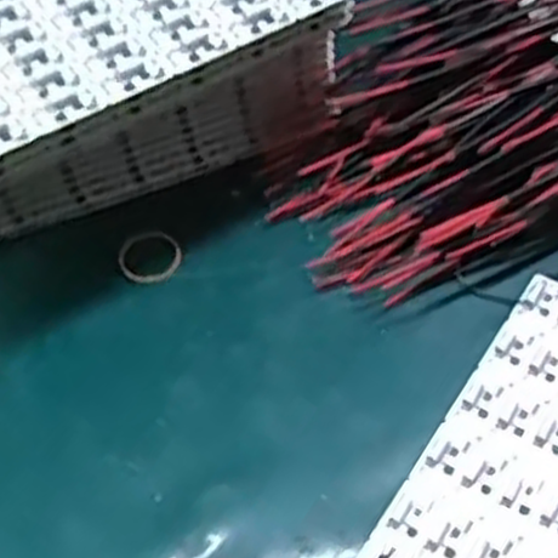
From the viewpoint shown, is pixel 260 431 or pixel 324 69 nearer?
pixel 260 431

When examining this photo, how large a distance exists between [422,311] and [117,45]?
0.670 ft

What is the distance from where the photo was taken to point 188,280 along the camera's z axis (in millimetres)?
526

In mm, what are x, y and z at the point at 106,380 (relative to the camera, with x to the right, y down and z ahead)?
(-86, 51, 498)

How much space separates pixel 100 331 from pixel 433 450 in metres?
0.187

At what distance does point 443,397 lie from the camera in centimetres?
47.4

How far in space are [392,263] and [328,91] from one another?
116mm

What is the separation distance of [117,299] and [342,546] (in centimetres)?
18.5

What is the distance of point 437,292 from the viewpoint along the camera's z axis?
50.6cm

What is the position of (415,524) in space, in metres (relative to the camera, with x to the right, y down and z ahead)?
(0.062, 0.112, 0.429)

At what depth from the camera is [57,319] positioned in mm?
527

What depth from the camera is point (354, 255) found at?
52.0cm

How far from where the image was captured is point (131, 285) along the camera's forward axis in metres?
0.532

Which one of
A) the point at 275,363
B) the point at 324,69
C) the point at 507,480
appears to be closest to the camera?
the point at 507,480

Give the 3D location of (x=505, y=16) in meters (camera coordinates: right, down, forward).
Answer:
(0.138, -0.160, 0.570)

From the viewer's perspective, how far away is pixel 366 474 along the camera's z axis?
1.482 feet

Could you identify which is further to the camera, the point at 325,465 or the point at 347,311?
the point at 347,311

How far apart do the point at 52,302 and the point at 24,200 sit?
0.194ft

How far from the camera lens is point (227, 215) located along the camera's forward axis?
556 millimetres

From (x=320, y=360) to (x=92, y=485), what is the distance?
0.123m

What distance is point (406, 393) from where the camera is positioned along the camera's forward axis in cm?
47.3

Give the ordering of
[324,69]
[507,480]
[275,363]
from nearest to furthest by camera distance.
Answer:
[507,480], [275,363], [324,69]
